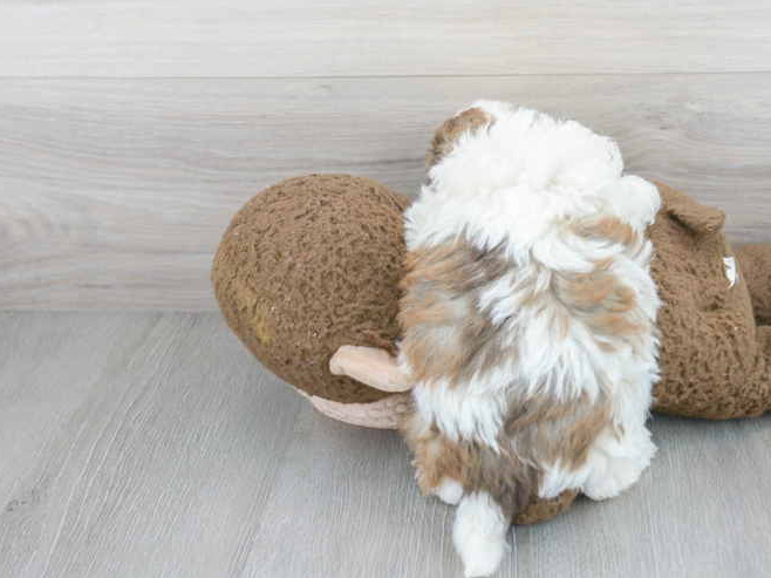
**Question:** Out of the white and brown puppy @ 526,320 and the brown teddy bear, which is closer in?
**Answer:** It's the white and brown puppy.

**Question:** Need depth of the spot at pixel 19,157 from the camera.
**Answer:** Depth: 79.1 cm.

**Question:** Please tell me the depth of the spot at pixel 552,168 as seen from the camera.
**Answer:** 59.0 cm from the camera.

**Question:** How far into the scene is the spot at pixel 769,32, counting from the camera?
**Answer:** Its depth is about 72.5 cm.

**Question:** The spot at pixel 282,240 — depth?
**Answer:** I'd say 61.3 cm.

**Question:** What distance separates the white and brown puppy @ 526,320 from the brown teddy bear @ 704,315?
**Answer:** Roughly 14.9 cm.

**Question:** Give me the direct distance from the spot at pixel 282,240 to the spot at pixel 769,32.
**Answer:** Close to 38.3 cm.

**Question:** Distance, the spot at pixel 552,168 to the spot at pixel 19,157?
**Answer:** Best guess: 46.2 cm.

